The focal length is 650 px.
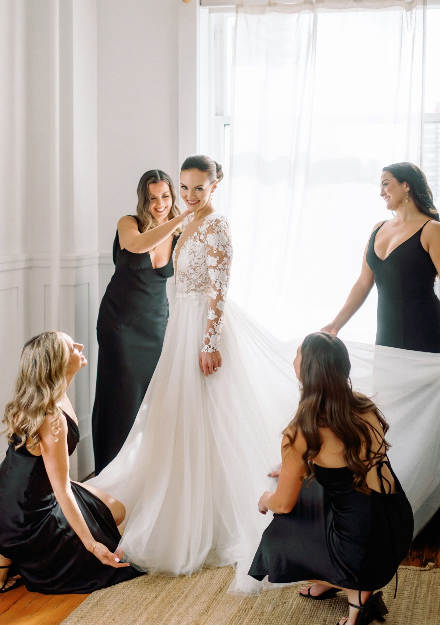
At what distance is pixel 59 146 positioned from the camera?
341 cm

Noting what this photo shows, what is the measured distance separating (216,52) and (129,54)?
48 centimetres

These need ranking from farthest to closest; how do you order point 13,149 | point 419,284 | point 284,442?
point 13,149 → point 419,284 → point 284,442

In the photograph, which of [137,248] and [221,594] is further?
[137,248]

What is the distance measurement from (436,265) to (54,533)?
6.07ft

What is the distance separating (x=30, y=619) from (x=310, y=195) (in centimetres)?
229

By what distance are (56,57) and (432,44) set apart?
1.93 m

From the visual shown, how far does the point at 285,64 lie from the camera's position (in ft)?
10.8

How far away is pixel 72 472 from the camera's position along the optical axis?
137 inches

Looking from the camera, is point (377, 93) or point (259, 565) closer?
point (259, 565)

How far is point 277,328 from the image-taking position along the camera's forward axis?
340cm

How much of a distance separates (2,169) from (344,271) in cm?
181

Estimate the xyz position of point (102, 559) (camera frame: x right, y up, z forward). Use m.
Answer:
(-0.42, -0.87, 2.27)

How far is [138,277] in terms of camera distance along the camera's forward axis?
318 cm

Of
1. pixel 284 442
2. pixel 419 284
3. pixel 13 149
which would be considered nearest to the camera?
pixel 284 442

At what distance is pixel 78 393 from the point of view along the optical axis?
140 inches

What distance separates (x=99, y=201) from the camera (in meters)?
3.69

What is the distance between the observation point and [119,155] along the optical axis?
11.9 ft

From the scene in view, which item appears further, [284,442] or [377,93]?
[377,93]

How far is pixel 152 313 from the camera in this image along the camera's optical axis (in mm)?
3222

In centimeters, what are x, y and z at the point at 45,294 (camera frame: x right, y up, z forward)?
(-95, 10, 352)

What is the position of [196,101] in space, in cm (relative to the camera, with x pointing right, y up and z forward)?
(-12, 112, 347)

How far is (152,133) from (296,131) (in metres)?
0.82
